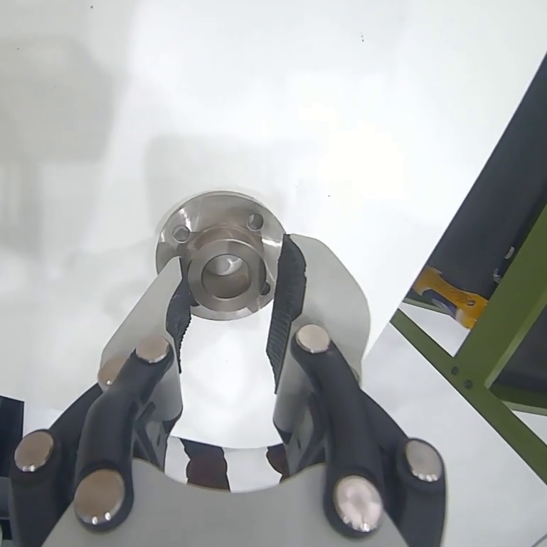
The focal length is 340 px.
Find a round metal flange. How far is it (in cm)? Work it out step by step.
Pixel: (229, 238)
Opposite edges: (207, 318), (228, 191)
Size in pixels = sqrt((228 - 207)**2 + (318 - 191)**2) = 129 px
Real size ~ 5.1 cm
Depth = focal length * real size / size in pixels = 340 * 5.1 / 129 = 13.4 cm
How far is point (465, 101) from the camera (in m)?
0.131
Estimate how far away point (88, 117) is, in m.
0.124
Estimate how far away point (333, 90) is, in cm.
12.6
